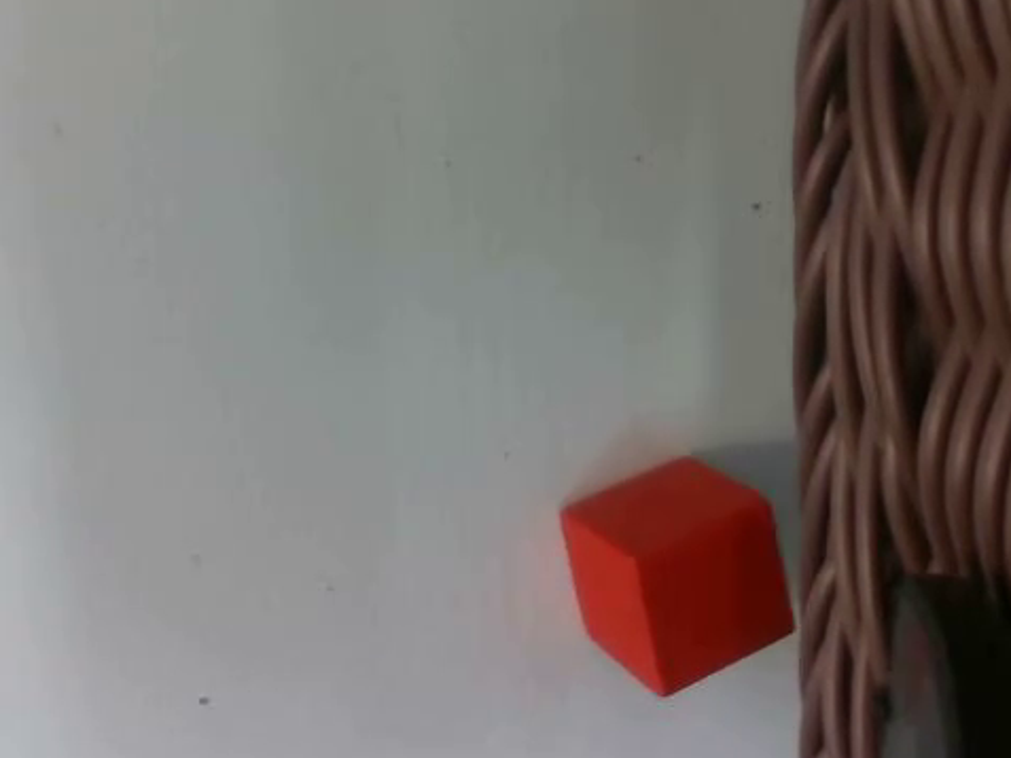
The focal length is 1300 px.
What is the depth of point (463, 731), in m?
0.248
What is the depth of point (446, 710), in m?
0.246
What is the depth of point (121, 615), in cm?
21.7
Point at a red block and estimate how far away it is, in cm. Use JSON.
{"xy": [675, 572], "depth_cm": 22.9}
